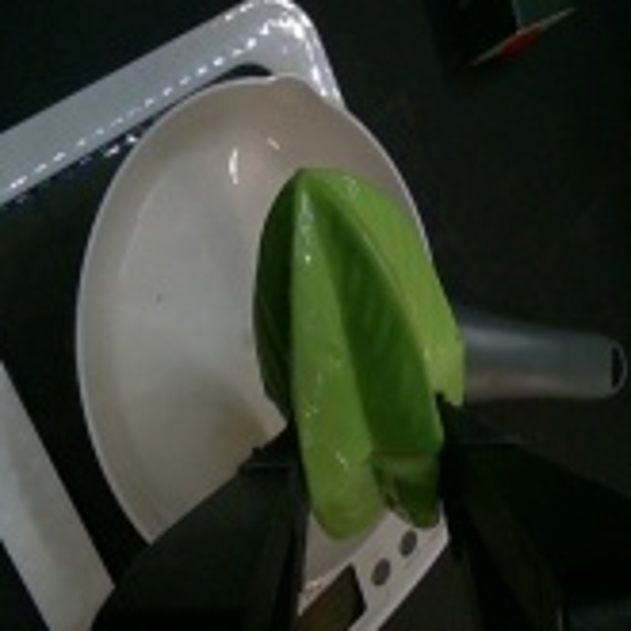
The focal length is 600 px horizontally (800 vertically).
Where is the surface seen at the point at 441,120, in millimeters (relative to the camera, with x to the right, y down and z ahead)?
(62, -71, 292)

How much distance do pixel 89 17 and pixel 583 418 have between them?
0.29 metres

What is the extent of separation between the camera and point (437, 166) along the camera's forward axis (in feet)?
0.95

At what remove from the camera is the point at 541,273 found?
316mm

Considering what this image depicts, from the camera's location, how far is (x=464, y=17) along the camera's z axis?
29.6 cm

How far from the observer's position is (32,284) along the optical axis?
194mm

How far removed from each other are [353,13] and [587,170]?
15.9cm

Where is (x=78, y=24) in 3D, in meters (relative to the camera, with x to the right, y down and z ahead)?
(-0.085, -0.078, 0.223)

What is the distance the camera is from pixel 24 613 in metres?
0.21

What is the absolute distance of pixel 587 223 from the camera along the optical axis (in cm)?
33.5

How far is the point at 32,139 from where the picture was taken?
7.74 inches

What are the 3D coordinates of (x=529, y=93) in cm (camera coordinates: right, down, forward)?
(11.6, -9.0, 32.0)

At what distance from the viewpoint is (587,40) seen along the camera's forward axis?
0.34 metres

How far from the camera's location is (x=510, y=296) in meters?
0.31
